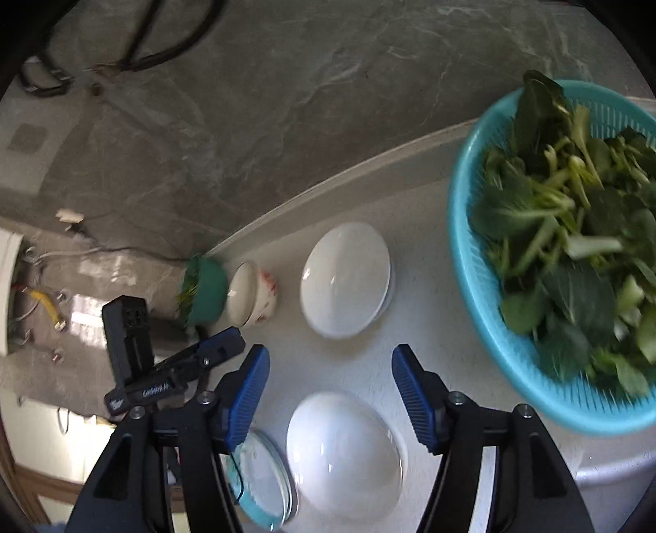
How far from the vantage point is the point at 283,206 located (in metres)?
0.398

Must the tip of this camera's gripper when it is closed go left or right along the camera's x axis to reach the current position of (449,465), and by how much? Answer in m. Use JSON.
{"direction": "right", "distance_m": 0.031}

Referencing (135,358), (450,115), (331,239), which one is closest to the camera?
(135,358)

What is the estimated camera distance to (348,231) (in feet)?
1.014

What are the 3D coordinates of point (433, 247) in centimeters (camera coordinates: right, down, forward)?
(12.0, -4.1, 26.1)

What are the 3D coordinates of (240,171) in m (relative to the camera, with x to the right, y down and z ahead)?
(-0.123, -0.161, 0.320)

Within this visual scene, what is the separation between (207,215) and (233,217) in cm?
5.4

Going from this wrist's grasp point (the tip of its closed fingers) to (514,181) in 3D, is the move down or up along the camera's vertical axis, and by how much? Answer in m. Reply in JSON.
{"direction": "up", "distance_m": 0.109}

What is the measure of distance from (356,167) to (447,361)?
9.95 inches

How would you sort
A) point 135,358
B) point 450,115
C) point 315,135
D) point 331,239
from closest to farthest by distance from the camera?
1. point 135,358
2. point 450,115
3. point 315,135
4. point 331,239

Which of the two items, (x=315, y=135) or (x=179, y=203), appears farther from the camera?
(x=179, y=203)

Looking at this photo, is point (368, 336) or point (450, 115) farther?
point (368, 336)

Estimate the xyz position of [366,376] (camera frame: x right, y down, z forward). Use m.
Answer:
(0.048, 0.109, 0.283)

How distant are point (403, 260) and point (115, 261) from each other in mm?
863

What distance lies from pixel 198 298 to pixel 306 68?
20.85 inches

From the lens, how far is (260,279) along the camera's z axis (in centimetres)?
39.7

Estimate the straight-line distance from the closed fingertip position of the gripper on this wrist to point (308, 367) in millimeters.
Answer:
241

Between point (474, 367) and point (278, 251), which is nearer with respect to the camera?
point (474, 367)

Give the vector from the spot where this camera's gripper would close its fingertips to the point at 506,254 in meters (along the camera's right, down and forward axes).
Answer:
(0.121, -0.057, 0.009)

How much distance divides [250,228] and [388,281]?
31.3 centimetres

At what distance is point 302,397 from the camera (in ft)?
1.141

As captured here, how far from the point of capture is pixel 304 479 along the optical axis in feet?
0.939

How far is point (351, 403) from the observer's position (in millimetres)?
287

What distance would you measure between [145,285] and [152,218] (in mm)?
381

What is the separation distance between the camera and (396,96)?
19.0cm

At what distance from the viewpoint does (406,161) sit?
269 mm

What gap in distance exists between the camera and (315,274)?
327 millimetres
